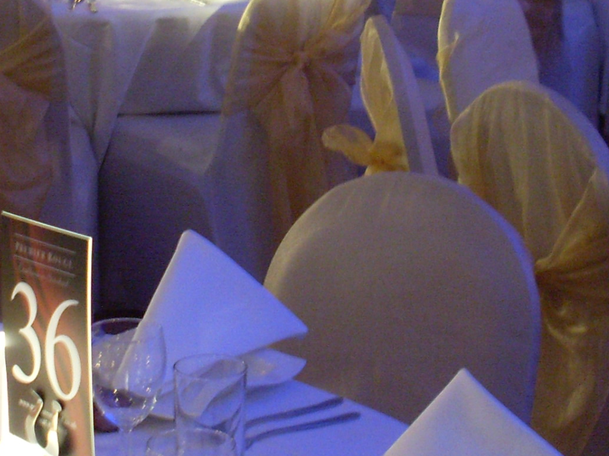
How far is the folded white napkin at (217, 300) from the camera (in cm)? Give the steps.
Edges: (136, 329), (307, 329)
Real span ≈ 20.5 cm
Span in pixels = 307 - 136 = 171 px
Focal length ≈ 1980 px
Depth = focal length × real span / span in pixels = 1980 × 20.5 / 171 = 237.4 cm
